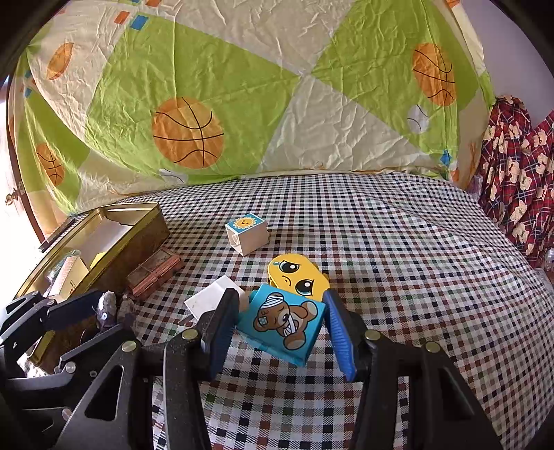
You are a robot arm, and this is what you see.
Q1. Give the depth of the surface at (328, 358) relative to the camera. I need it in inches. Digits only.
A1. 5.4

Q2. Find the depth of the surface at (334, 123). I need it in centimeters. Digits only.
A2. 35.6

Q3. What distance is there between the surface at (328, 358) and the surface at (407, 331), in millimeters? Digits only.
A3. 73

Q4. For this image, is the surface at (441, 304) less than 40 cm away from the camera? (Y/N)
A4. Y

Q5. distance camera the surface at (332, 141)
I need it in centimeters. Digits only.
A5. 37.8

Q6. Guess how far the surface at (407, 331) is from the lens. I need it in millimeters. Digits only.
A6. 143

